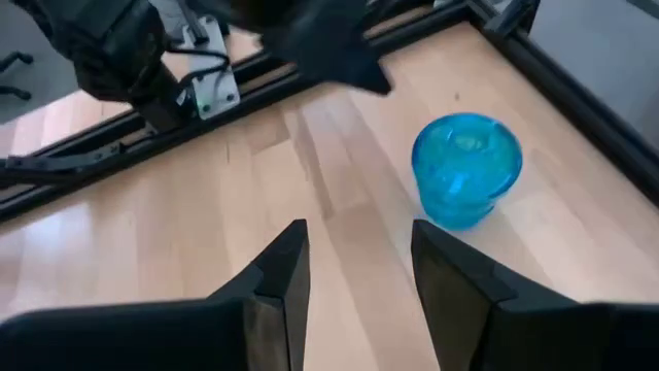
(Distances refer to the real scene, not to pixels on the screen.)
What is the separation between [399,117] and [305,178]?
117 millimetres

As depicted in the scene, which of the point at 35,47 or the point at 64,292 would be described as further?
the point at 35,47

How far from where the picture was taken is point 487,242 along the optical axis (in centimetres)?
27.0

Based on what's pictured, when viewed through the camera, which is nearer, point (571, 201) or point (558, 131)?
point (571, 201)

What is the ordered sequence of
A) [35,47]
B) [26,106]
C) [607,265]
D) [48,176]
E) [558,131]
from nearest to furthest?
1. [607,265]
2. [558,131]
3. [48,176]
4. [26,106]
5. [35,47]

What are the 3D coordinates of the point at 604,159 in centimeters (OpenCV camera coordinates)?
(23.4, -2.1, 28.0)

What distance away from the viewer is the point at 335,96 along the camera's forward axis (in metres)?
0.386

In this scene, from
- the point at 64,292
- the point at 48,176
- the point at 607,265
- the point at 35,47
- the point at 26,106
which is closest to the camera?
the point at 607,265

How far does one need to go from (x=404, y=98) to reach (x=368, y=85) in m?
0.145

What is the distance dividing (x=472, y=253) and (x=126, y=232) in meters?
0.376

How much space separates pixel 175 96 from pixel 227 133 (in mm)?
67

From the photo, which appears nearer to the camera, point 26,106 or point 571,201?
point 571,201

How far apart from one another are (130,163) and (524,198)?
0.421 meters

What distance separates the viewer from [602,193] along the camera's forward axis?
0.267 metres

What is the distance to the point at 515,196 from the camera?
283 millimetres

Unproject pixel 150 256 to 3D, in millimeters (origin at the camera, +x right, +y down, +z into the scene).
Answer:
(-180, 73, 335)

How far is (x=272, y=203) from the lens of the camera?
1.093 ft

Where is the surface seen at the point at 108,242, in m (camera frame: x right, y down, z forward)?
(-0.236, 0.063, 0.355)

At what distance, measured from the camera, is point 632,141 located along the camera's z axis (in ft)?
0.871

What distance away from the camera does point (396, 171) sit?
32.0cm

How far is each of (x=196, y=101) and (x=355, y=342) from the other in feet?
1.016

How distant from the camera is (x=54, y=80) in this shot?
2.021 metres

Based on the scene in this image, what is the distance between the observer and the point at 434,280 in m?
0.087
